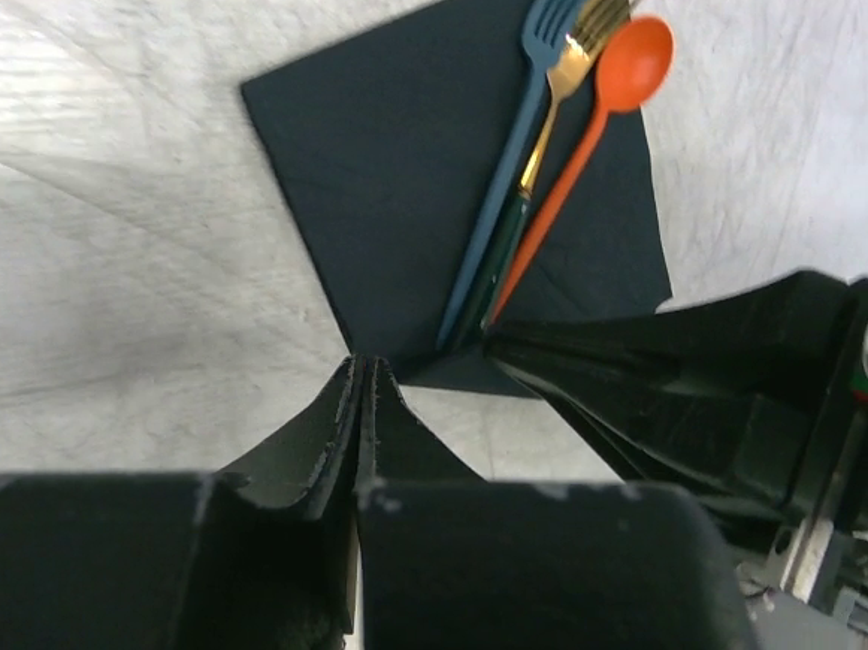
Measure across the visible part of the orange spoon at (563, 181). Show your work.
True span: about 14.4 cm
Endpoints: (506, 276), (660, 20)
Span in the image = sqrt((660 - 506)^2 + (276 - 20)^2) = 299 px
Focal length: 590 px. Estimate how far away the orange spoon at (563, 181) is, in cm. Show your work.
Distance = focal length * true span / span in the image = 590 * 14.4 / 299 = 28.4 cm
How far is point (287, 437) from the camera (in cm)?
9.3
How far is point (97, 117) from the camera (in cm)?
17.4
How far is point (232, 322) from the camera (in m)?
0.21
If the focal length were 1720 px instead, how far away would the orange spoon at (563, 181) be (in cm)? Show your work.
Distance = focal length * true span / span in the image = 1720 * 14.4 / 299 = 82.8 cm
